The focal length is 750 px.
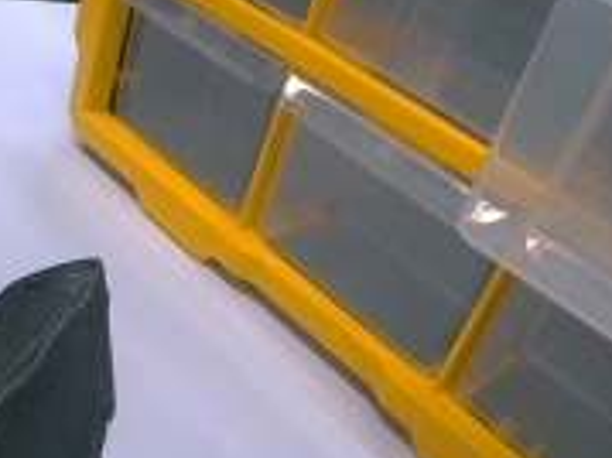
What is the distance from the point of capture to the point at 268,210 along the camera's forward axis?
1.123 ft

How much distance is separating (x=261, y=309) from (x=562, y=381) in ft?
0.465

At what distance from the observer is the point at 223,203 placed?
360mm

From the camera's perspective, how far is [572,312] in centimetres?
23.9

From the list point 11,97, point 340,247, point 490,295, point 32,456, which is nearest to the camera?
point 32,456

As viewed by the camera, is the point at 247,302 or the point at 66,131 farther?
the point at 66,131

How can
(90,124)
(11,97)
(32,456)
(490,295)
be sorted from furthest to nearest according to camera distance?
(11,97), (90,124), (490,295), (32,456)

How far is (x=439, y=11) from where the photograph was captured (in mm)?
271

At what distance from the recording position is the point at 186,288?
341 millimetres

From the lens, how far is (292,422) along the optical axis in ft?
0.943

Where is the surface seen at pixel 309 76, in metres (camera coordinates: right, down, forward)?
(0.002, -0.062, 0.308)

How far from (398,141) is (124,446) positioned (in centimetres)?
14.8

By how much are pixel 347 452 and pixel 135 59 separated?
0.753 feet

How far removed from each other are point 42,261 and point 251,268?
91 millimetres

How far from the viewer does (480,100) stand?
0.868ft

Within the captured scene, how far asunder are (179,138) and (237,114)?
0.147 ft

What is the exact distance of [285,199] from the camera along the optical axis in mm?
335

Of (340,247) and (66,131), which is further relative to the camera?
(66,131)

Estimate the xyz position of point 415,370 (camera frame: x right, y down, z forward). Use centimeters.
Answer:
(4.5, 5.8, 29.9)

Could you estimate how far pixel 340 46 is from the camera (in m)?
0.301

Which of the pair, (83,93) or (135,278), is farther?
(83,93)

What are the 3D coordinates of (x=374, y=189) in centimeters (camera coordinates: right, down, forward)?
(2.8, -1.6, 29.9)

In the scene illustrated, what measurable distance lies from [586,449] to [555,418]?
0.047ft
